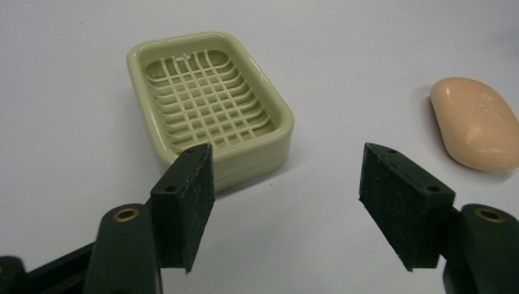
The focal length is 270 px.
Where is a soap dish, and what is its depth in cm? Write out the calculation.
Pixel: (211, 107)
Edge pixels: (148, 128), (273, 86)
Size in the image = √((273 − 148)² + (128 − 86)²) = 132 px
Real size ≈ 8.4 cm
Distance = focal length × real size / size in the image = 270 × 8.4 / 132 = 17.2 cm
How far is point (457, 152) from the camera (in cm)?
18.8
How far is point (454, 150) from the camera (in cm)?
18.8
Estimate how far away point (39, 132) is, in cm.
18.1
